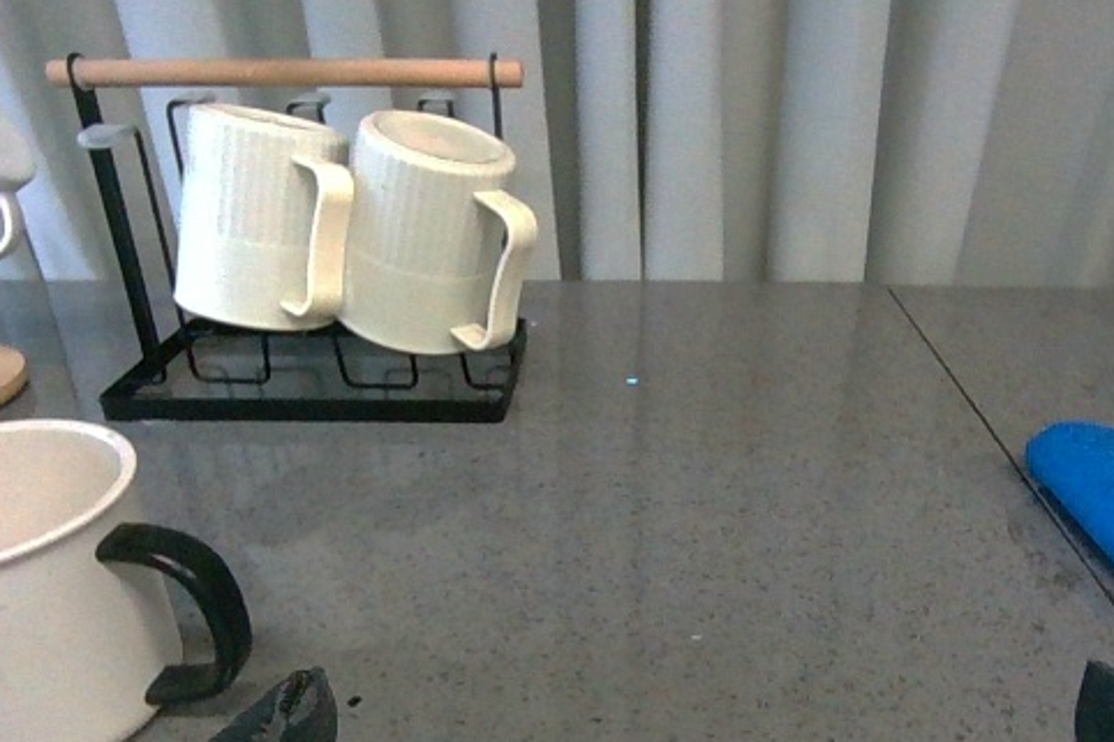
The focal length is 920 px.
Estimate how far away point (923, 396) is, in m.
0.544
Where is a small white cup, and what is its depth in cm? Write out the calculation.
Pixel: (266, 186)
Edges: (255, 326), (273, 115)
Size in pixels = √((273 − 255)² + (326 − 115)²) = 212 px
Actual size ≈ 10.1 cm
Distance from the camera = focal length × actual size / size in pixels = 920 × 10.1 / 212 = 43.8 cm
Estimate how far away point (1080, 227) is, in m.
0.749
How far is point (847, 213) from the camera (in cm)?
71.9
